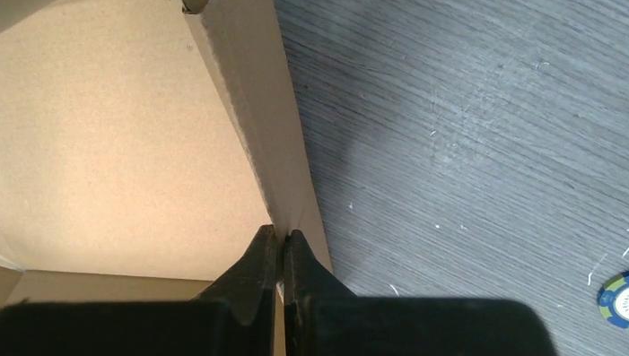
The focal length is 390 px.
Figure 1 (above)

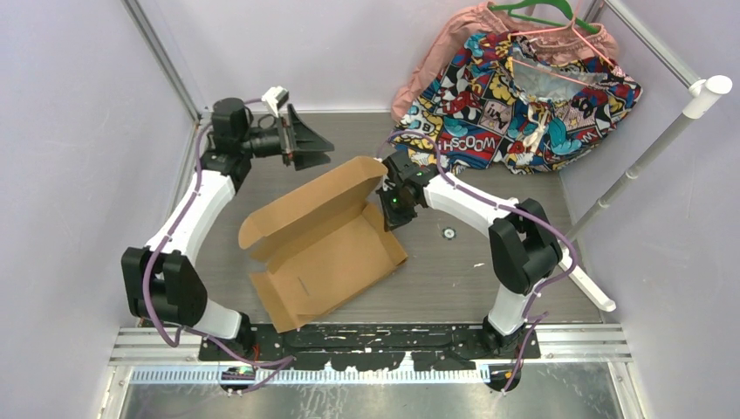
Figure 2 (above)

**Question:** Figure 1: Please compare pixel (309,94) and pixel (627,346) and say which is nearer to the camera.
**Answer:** pixel (309,94)

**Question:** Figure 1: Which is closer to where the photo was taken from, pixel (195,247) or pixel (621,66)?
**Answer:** pixel (621,66)

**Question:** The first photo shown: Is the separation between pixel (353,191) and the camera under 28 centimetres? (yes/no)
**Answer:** yes

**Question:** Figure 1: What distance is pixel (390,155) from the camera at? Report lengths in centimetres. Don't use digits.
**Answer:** nineteen centimetres

